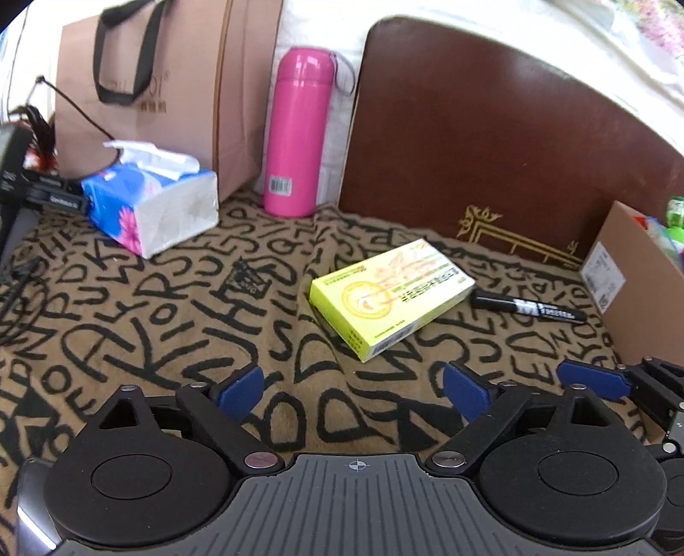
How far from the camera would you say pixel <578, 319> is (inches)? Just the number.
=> 10.7
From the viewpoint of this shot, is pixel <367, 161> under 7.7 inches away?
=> no
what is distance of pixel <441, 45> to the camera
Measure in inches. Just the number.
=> 10.5
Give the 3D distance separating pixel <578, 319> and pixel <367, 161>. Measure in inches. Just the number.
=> 11.8
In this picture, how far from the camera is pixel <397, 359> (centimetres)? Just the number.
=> 21.5
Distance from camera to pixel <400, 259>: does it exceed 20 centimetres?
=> yes
